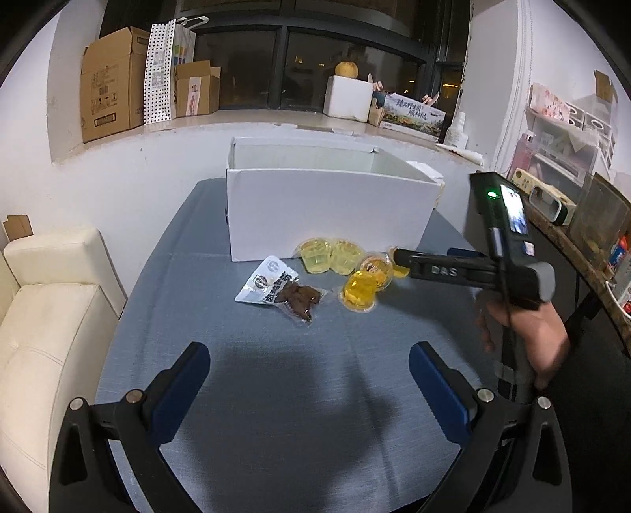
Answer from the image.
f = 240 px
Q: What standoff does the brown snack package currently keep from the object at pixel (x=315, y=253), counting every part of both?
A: approximately 4 cm
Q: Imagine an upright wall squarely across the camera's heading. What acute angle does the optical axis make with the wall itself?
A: approximately 53 deg
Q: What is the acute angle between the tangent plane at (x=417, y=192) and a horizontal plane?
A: approximately 90 deg
